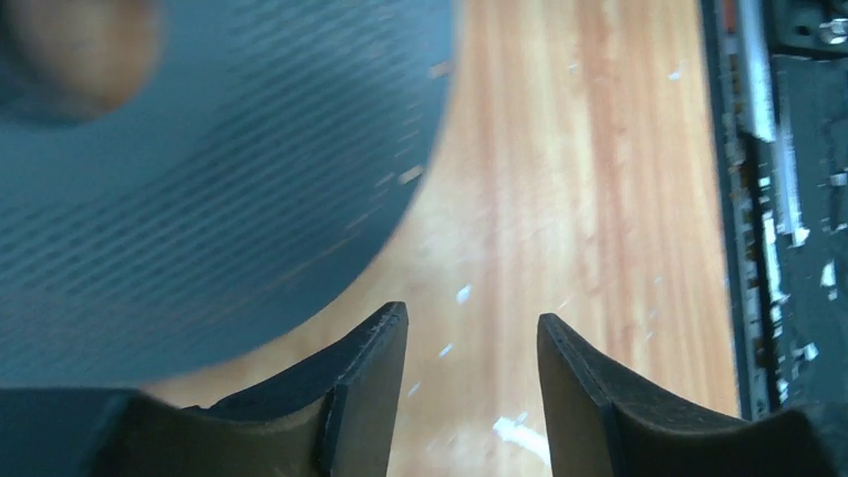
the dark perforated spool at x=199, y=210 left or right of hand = left
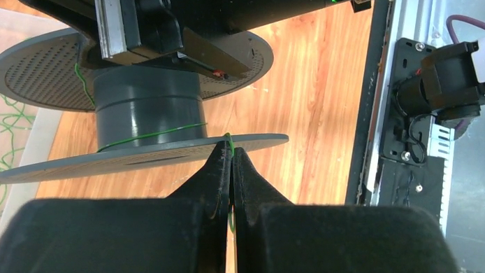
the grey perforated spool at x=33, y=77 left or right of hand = left
